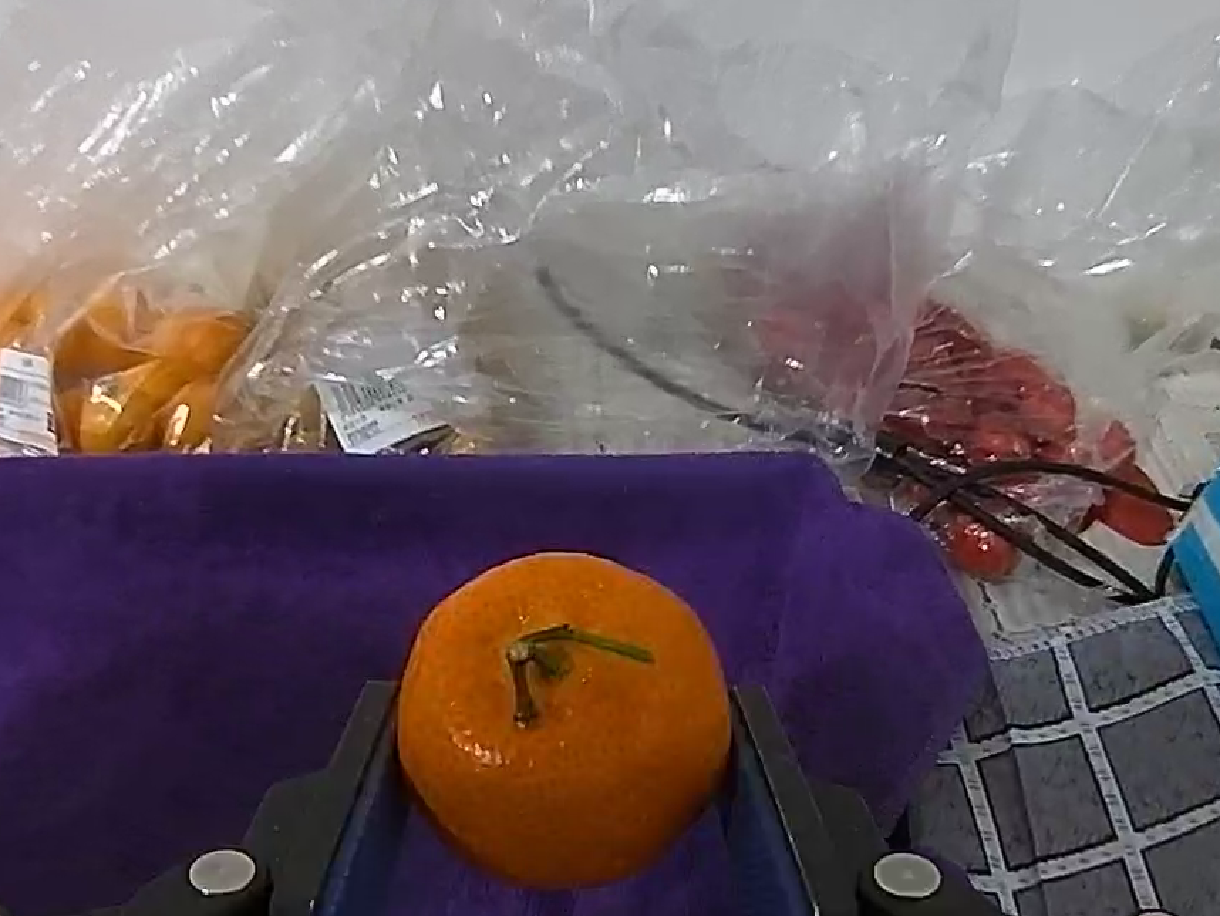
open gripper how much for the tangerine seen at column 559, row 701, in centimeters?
4.0 cm, roughly.
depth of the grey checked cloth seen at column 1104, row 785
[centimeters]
19.8 cm or so.
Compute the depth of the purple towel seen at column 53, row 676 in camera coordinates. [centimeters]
The depth is 23.6 cm.
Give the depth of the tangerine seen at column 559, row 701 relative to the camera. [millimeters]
About 94 mm from the camera.
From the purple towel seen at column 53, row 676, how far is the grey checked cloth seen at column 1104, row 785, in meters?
It's about 0.311 m.
